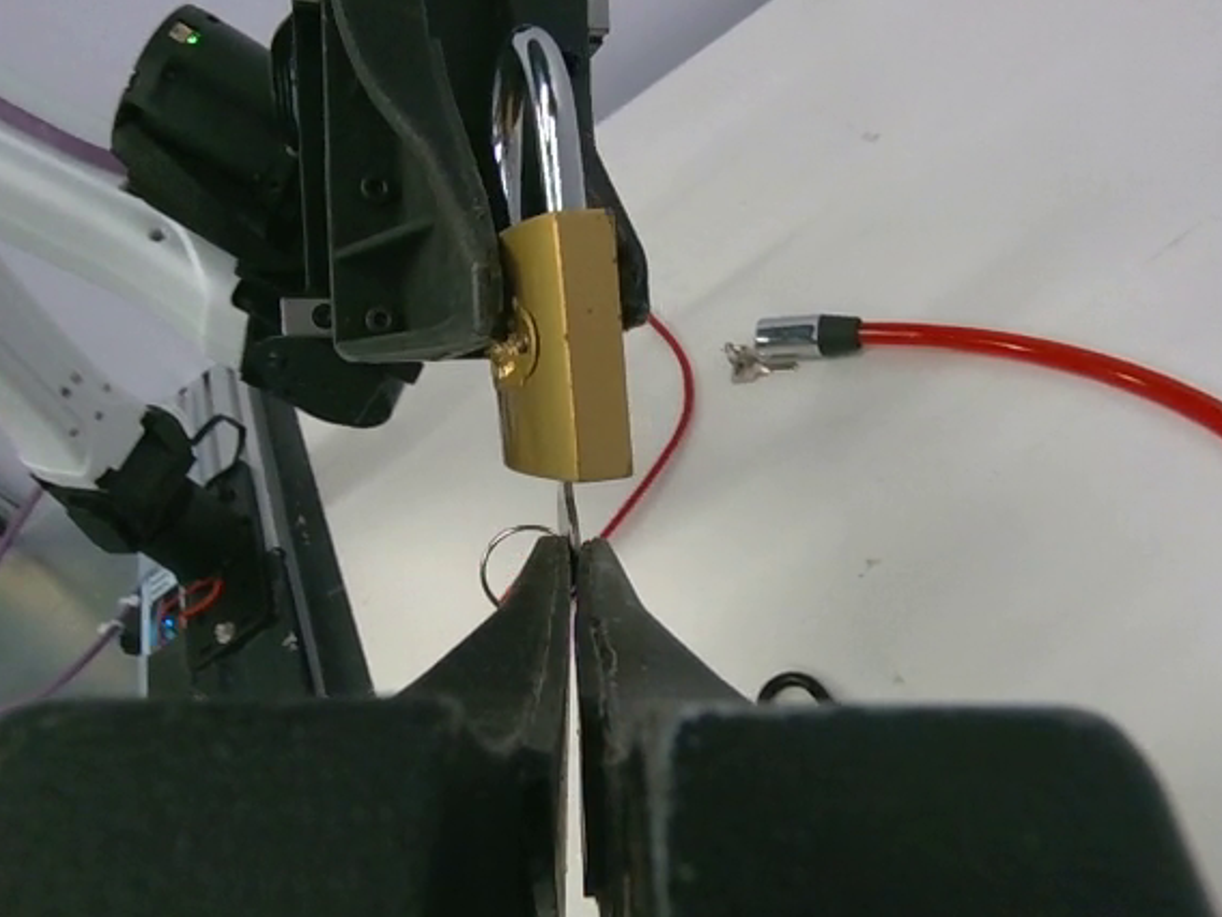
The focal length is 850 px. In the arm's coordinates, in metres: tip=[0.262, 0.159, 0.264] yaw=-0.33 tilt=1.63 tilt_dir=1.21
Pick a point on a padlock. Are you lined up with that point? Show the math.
Padlock: pixel (564, 375)
Spot straight below the gripper: (578, 554)
Offset right in the image ≈ 0.017 m
Offset up in the image ≈ 0.000 m
Image right, in the arm's axes = (cos(yaw), sin(yaw)) = (cos(-0.33), sin(-0.33)) = (0.946, -0.324)
Image up, in the arm's axes = (-sin(yaw), cos(yaw)) = (0.324, 0.946)
Move = offset right × image right + offset up × image up = 0.017 × (0.946, -0.324) + 0.000 × (0.324, 0.946) = (0.016, -0.006) m
Goal = tip + move = (0.262, 0.159) + (0.016, -0.006) = (0.278, 0.153) m
Length of the move = √(0.016² + (-0.006)²) = 0.017 m
Lined up (within 0.02 m)? 0.017 < 0.02, so yes
